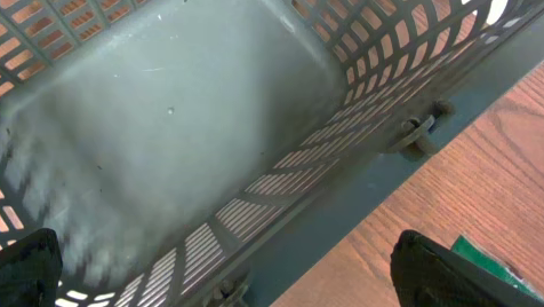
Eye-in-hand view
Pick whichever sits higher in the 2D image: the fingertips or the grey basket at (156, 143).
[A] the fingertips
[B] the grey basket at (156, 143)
[B]
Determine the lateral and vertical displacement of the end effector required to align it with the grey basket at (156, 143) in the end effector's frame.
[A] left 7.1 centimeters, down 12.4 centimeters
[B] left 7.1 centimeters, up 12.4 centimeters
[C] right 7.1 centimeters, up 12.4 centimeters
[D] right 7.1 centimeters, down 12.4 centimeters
[A]
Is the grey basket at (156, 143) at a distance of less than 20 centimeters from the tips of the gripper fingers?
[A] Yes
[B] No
[B]
